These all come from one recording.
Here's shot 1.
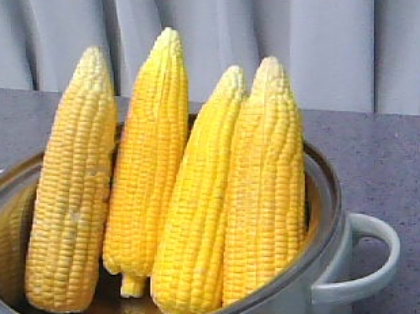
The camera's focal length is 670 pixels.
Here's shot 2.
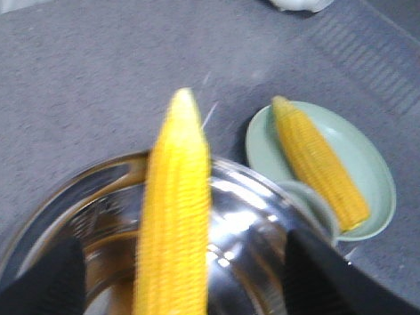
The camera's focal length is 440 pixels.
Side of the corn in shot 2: right.
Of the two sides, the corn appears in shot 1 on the left.
